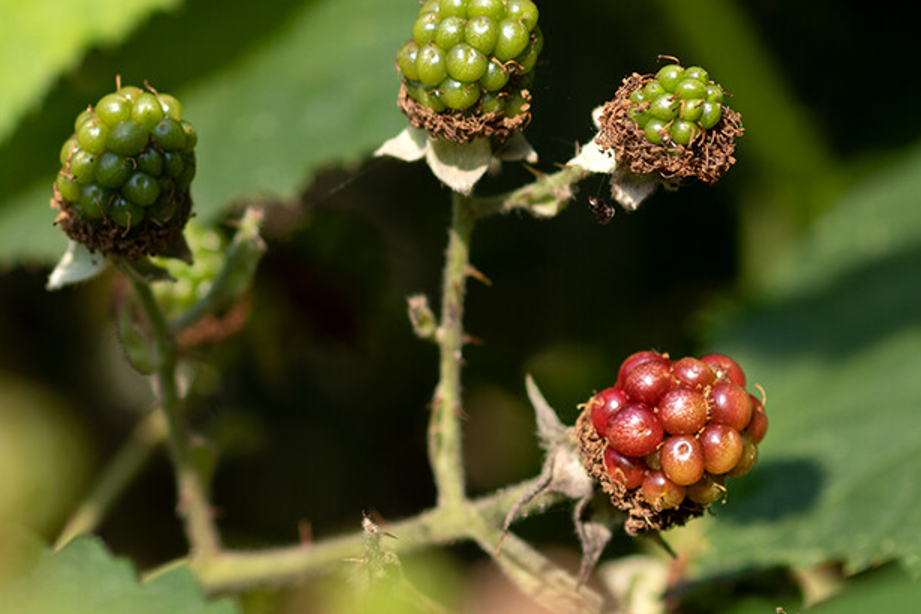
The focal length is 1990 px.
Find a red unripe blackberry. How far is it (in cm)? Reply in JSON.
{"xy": [671, 436], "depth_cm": 16.2}
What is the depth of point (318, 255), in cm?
24.0
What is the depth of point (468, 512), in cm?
18.2
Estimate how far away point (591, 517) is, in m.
0.17
